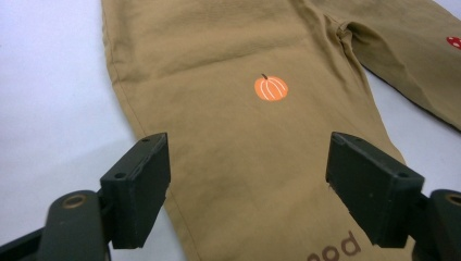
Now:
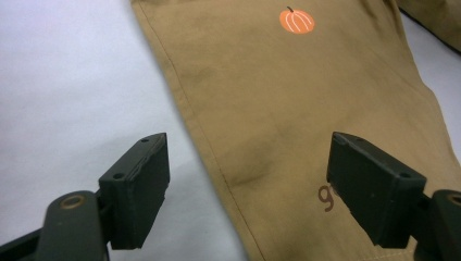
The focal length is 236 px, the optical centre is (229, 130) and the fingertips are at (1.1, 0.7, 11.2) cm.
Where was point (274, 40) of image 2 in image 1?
[249, 110]
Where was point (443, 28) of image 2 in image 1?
[405, 87]
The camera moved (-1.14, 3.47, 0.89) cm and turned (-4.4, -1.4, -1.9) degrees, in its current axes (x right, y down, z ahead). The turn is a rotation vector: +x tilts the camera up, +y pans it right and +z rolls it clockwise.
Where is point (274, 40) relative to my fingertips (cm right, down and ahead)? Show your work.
In image 1: (249, 110)
Lens distortion: small
Corrected for the turn = (249, 110) rotated by (4.4, 1.4, 1.9) degrees = (256, 92)
Disparity in y = 92 − 40 = 52 px
Pixels from centre = 92 − 130 = -38 px
Depth = (focal length × move down − pixels from centre × move ahead) ÷ disparity = (236 × 3.47 − (-38) × 0.89) ÷ 52 = (818.92 − (-33.82)) ÷ 52 = 852.74 ÷ 52 = 16.4 cm
Right of the camera = (x − centre x) × depth ÷ focal length = (274 − 229) × 16.4 ÷ 236 = 3.1 cm
Down from the camera = (y − centre y) × depth ÷ focal length = (40 − 130) × 16.4 ÷ 236 = -6.3 cm
Offset = (right, down, depth) − fingertips = (3.1, -6.3, 16.4) − (1.1, 0.7, 11.2) = (2.0, -7.0, 5.2) cm
Between the fingers? no
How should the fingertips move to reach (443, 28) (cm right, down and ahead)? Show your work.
In image 1: (405, 87)
Lens distortion: small
Corrected for the turn = (405, 87) rotated by (4.4, 1.4, 1.9) degrees = (419, 73)
Disparity in y = 73 − 28 = 45 px
Pixels from centre = 73 − 130 = -57 px
Depth = (focal length × move down − pixels from centre × move ahead) ÷ disparity = (236 × 3.47 − (-57) × 0.89) ÷ 45 = (818.92 − (-50.73)) ÷ 45 = 869.65 ÷ 45 = 19.3 cm
Right of the camera = (x − centre x) × depth ÷ focal length = (443 − 229) × 19.3 ÷ 236 = 17.5 cm
Down from the camera = (y − centre y) × depth ÷ focal length = (28 − 130) × 19.3 ÷ 236 = -8.3 cm
Offset = (right, down, depth) − fingertips = (17.5, -8.3, 19.3) − (1.1, 0.7, 11.2) = (16.4, -9.0, 8.1) cm
Between the fingers? no
